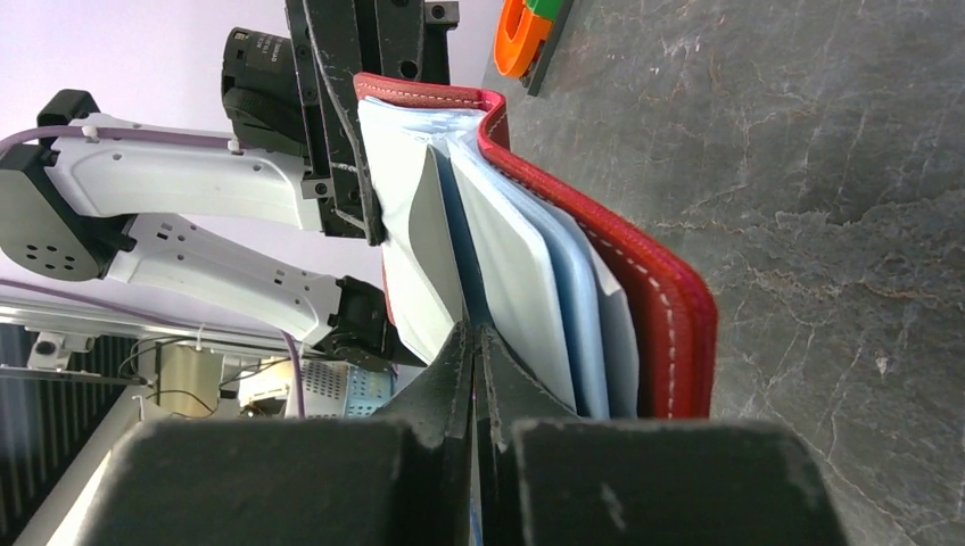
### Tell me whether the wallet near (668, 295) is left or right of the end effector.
Easy: right.

